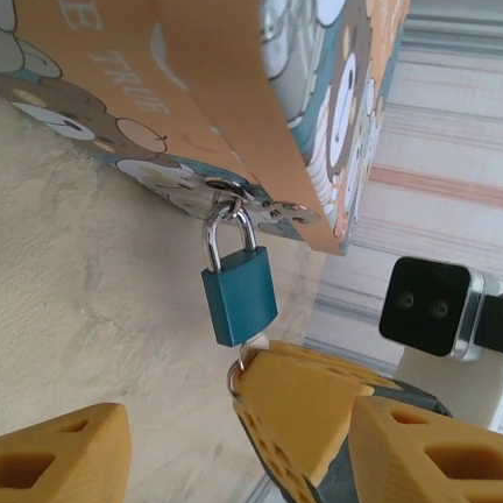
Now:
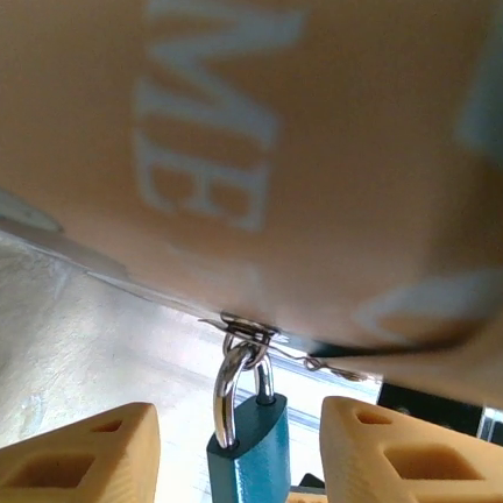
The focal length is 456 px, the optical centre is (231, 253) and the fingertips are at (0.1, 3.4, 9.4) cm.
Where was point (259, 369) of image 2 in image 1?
[239, 219]
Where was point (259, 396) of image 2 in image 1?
[245, 247]
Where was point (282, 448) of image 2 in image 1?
[263, 279]
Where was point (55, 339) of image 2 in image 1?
[102, 220]
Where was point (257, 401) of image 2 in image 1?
[244, 250]
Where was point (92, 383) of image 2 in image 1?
[139, 267]
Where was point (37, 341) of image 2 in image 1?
[88, 218]
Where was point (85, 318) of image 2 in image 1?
[125, 211]
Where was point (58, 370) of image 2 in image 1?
[107, 246]
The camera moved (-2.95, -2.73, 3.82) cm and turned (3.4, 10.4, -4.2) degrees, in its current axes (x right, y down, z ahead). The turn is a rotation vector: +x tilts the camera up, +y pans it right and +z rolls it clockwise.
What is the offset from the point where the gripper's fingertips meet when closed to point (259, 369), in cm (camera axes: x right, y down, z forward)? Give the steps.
In image 1: (239, 219)
Lens distortion: small
With the camera's turn undone = (239, 219) rotated by (-3.4, -10.4, 4.2) degrees = (157, 244)
Disparity in y = 244 - 369 = -125 px
Pixels from centre = 244 - 253 = -9 px
Depth = (focal length × move down - pixels from centre × move ahead) / disparity = (456 × (-2.73) - (-9) × 3.82) / (-125) = (-1244.88 - (-34.38)) / (-125) = -1210.5 / (-125) = 9.7 cm
Right of the camera = (x - centre x) × depth / focal length = (259 - 231) × 9.7 / 456 = 0.6 cm
Down from the camera = (y - centre y) × depth / focal length = (369 - 253) × 9.7 / 456 = 2.5 cm
Offset = (right, down, depth) - fingertips = (0.6, 2.5, 9.7) - (0.1, 3.4, 9.4) = (0.5, -0.9, 0.3) cm
Would the fingertips close on that exact spot? maybe
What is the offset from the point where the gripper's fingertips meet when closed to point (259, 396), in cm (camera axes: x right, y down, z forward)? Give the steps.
In image 1: (245, 247)
Lens distortion: small
With the camera's turn undone = (245, 247) rotated by (-3.4, -10.4, 4.2) degrees = (161, 272)
Disparity in y = 272 - 396 = -124 px
Pixels from centre = 272 - 253 = 19 px
Depth = (focal length × move down - pixels from centre × move ahead) / disparity = (456 × (-2.73) - 19 × 3.82) / (-124) = (-1244.88 - 72.58) / (-124) = -1317.46 / (-124) = 10.6 cm
Right of the camera = (x - centre x) × depth / focal length = (259 - 231) × 10.6 / 456 = 0.7 cm
Down from the camera = (y - centre y) × depth / focal length = (396 - 253) × 10.6 / 456 = 3.3 cm
Offset = (right, down, depth) - fingertips = (0.7, 3.3, 10.6) - (0.1, 3.4, 9.4) = (0.6, -0.1, 1.2) cm
Would the fingertips close on that exact spot? maybe
